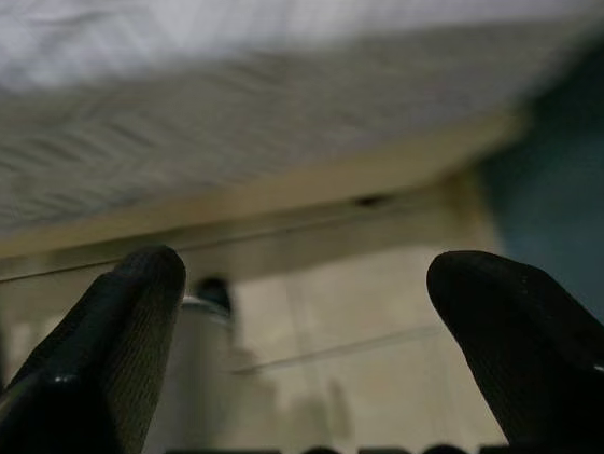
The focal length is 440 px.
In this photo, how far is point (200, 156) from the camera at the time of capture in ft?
0.92

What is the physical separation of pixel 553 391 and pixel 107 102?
205 millimetres

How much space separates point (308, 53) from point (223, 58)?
4.1cm

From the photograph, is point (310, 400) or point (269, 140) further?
point (310, 400)

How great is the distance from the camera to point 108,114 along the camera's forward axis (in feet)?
0.69

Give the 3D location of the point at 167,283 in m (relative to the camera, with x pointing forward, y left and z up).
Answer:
(0.089, 0.028, -0.012)

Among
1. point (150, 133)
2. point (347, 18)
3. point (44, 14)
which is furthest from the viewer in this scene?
point (150, 133)

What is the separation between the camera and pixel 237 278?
63.0 cm

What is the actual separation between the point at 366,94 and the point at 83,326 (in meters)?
0.23

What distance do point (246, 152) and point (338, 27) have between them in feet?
0.38

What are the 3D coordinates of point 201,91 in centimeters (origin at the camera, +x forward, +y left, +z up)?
(21.2, 4.9, 6.6)

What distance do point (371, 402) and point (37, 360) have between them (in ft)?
2.09

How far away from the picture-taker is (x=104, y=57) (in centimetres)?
17.6

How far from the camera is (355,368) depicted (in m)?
0.64

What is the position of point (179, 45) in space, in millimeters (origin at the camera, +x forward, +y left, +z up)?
(181, 51, 76)

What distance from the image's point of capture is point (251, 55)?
0.20 metres

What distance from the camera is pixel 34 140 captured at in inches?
8.48

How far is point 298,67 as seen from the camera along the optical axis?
216mm

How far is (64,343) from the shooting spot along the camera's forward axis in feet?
0.20

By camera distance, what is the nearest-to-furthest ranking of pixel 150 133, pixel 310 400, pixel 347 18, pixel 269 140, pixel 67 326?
pixel 67 326 < pixel 347 18 < pixel 150 133 < pixel 269 140 < pixel 310 400

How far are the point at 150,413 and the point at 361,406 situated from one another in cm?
60.7

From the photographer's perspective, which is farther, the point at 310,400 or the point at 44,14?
the point at 310,400

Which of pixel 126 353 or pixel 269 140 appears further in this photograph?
pixel 269 140
